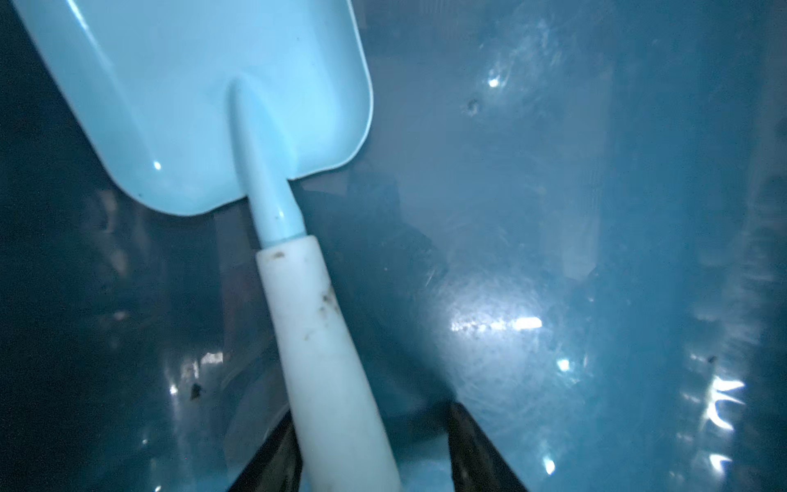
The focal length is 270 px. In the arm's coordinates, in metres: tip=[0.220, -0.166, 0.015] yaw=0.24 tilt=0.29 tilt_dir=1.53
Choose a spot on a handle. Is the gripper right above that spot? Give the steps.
Handle: pixel (342, 439)
Where the gripper would land: (382, 394)
Gap right in the image ~ -0.012 m
Gap up in the image ~ 0.010 m, after correcting for the viewing angle (in raw pixels, the point is below the landing spot)
Image right, in the arm's axes = (cos(yaw), sin(yaw)) = (cos(0.24), sin(0.24)) = (0.971, 0.238)
Image up, in the arm's axes = (-sin(yaw), cos(yaw)) = (-0.238, 0.971)
Move = gap right * image right + gap up * image up = -0.012 * (0.971, 0.238) + 0.010 * (-0.238, 0.971) = (-0.014, 0.007) m
Target = tip + move = (0.220, -0.166) + (-0.014, 0.007) = (0.206, -0.159) m
Distance to move = sqrt((-0.014)**2 + 0.007**2) = 0.016 m
Lined up (within 0.02 m)? 0.016 < 0.02, so yes
